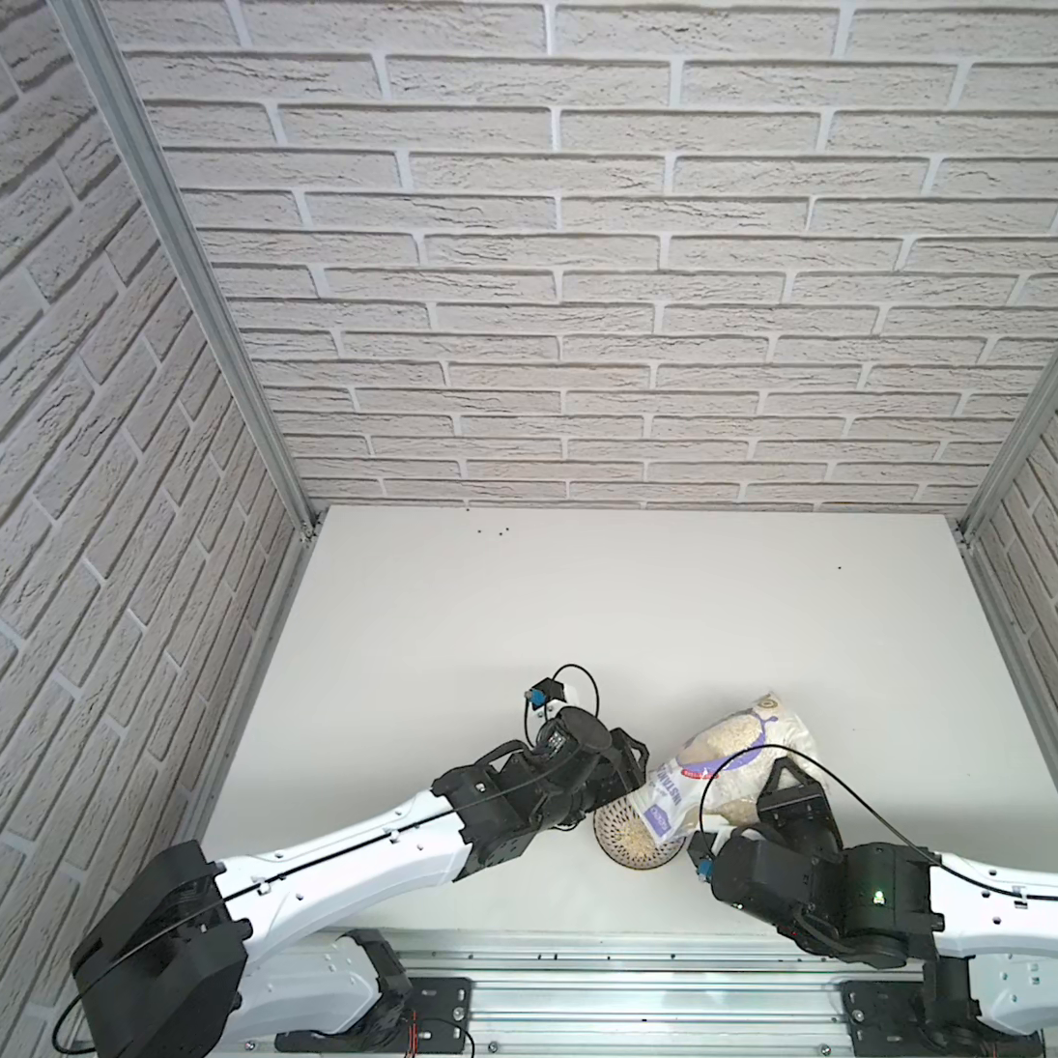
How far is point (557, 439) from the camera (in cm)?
112.8
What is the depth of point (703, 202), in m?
0.854
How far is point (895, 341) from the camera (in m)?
1.003
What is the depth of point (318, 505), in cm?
124.2
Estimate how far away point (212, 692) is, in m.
0.985
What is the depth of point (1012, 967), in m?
0.617
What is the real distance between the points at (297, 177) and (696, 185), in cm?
47.6
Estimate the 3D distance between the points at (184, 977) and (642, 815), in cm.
46.0
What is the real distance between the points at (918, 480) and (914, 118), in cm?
57.3
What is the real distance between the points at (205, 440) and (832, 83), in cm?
89.1
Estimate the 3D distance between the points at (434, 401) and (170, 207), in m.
0.391
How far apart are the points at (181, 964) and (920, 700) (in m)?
0.944
